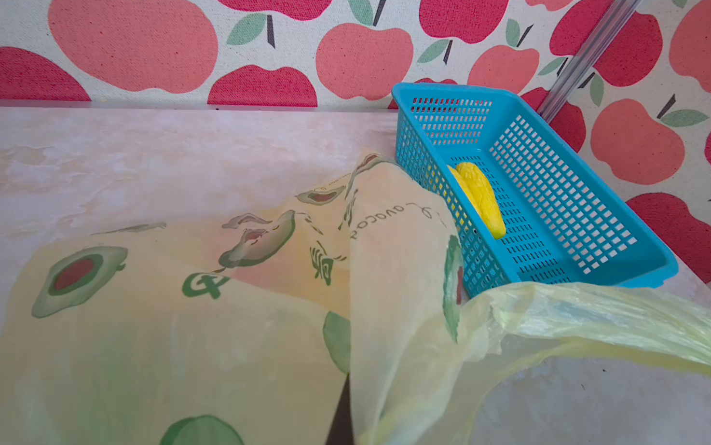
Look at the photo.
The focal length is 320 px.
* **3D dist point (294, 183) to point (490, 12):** 47.4 centimeters
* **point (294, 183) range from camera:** 44.2 centimeters
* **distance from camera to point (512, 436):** 32.3 centimeters
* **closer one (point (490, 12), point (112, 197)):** Point (112, 197)
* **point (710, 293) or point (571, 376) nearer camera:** Point (571, 376)
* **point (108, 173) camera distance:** 37.9 centimeters
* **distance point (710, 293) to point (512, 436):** 48.5 centimeters
